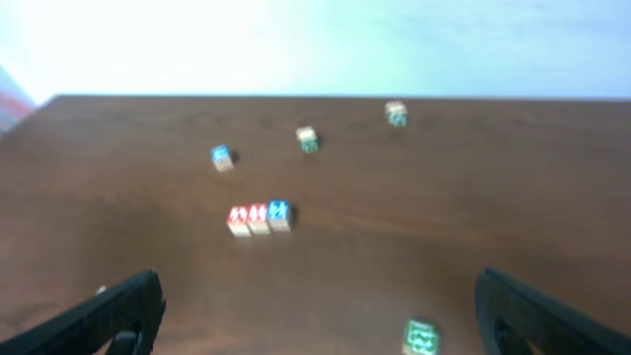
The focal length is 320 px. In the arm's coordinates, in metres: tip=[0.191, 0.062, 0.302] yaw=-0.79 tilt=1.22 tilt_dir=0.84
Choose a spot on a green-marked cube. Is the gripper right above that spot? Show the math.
Green-marked cube: pixel (417, 330)
Going straight down, the gripper lands: below the picture
Error right in the picture ≈ 0.066 m
Error up in the picture ≈ 0.082 m
Picture right, in the arm's axes = (cos(yaw), sin(yaw)) = (cos(-0.79), sin(-0.79)) = (0.704, -0.710)
Picture up, in the arm's axes = (-sin(yaw), cos(yaw)) = (0.710, 0.704)
Move = error right · picture right + error up · picture up = 0.066 · (0.704, -0.710) + 0.082 · (0.710, 0.704) = (0.105, 0.011) m
Target = tip + move = (0.191, 0.062) + (0.105, 0.011) = (0.296, 0.073) m
Distance to move = √(0.105² + 0.011²) = 0.106 m
Lined up (within 0.02 m)? 0.106 ≥ 0.02, so no
